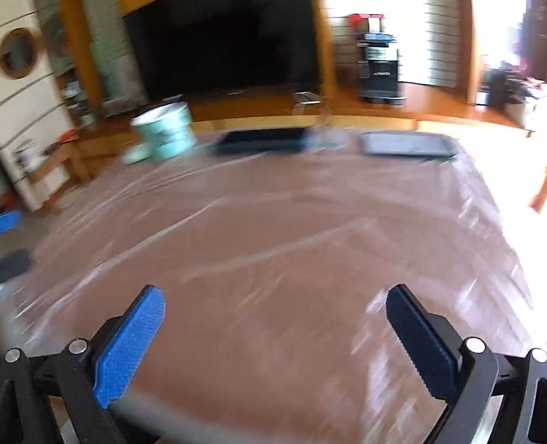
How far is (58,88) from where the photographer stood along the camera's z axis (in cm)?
188.9

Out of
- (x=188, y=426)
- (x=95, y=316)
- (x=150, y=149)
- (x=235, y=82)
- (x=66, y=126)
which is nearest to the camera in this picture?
(x=188, y=426)

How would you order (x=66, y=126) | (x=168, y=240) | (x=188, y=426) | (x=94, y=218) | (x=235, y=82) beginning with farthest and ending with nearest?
(x=66, y=126), (x=235, y=82), (x=94, y=218), (x=168, y=240), (x=188, y=426)

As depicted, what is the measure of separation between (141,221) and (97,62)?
8.365 feet

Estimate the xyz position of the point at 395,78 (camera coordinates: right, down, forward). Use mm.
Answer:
(616, -719, 1131)

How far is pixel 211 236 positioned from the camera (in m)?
0.30

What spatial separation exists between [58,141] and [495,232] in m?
3.05

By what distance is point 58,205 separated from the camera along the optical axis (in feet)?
6.68

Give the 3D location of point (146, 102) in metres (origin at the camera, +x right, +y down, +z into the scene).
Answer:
(-0.904, -0.842, 1.648)

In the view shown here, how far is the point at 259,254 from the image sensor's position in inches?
10.69

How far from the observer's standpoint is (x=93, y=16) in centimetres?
150.5

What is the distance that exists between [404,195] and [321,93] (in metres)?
1.25

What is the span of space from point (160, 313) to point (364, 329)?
15.6 cm

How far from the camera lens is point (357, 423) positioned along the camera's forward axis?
14.3 cm

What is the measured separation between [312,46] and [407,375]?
1.44 metres

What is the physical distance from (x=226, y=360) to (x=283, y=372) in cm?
4.6

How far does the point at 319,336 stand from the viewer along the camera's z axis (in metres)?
0.20

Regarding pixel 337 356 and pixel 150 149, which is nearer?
pixel 337 356

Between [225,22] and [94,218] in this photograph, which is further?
[225,22]

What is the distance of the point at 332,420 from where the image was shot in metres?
0.15

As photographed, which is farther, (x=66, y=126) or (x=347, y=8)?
(x=66, y=126)

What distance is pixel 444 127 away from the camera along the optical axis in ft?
3.56

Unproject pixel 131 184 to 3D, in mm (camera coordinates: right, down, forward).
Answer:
(-248, -65, 425)
